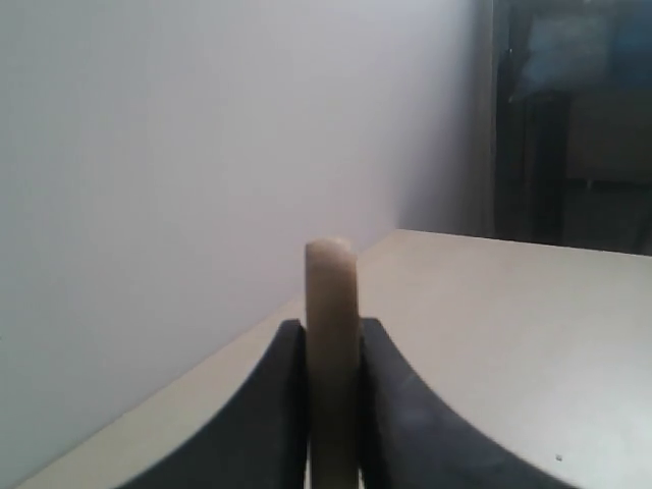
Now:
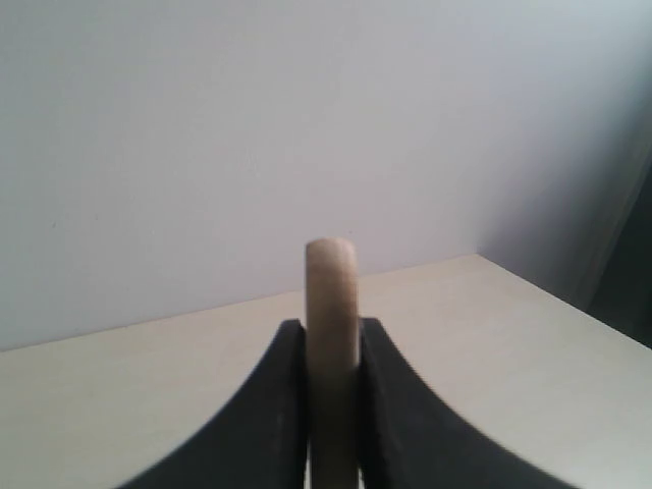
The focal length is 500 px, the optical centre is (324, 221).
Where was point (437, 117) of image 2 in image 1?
[329, 112]
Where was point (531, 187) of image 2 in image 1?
[419, 155]
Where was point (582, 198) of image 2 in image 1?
[458, 152]
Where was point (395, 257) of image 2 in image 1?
hidden
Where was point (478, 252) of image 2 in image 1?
[399, 226]
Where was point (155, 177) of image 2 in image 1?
[93, 246]
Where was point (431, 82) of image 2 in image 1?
[314, 80]
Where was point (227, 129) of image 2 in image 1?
[150, 175]
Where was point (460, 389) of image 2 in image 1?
[452, 337]
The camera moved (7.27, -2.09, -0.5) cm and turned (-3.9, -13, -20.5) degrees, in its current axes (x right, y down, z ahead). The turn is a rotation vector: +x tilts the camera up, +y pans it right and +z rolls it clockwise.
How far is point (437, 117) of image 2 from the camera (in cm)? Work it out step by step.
Match in image 1: (329, 112)
Lens distortion: small
Corrected for the turn = (329, 112) rotated by (3.9, 13, 20.5) degrees = (490, 102)
Shift in x = 490 − 437 = 53 px
Pixels from centre = 490 − 324 = 166 px
Depth = (focal length × move right − pixels from centre × move ahead) ÷ shift = (500 × 7.27 − 166 × (-0.5)) ÷ 53 = (3635 − (-83)) ÷ 53 = 3718 ÷ 53 = 70.2 cm
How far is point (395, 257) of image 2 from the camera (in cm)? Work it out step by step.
Match in image 1: hidden, so can't triangulate
Depth ≈ 77.9 cm
